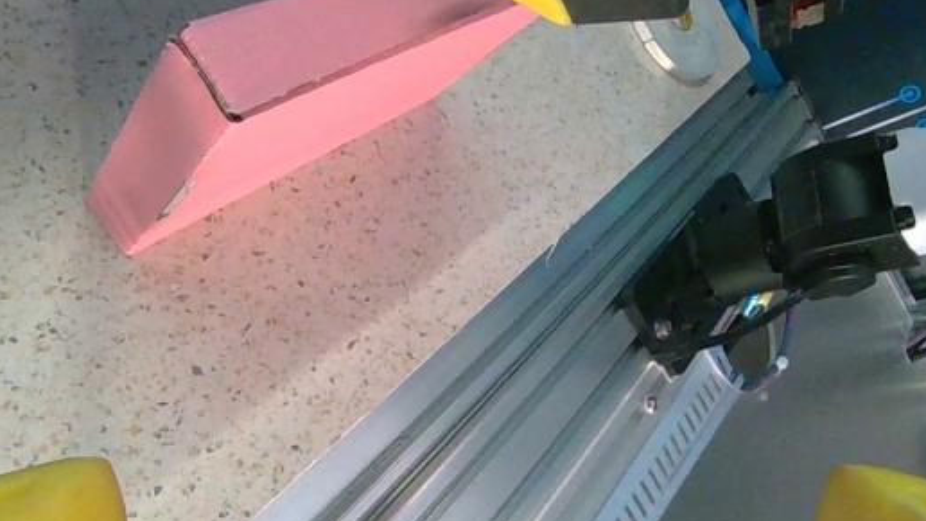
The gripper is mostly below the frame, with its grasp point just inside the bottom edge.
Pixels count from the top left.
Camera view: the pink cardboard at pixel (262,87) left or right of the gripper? left
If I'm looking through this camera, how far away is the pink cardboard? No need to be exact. 19 centimetres
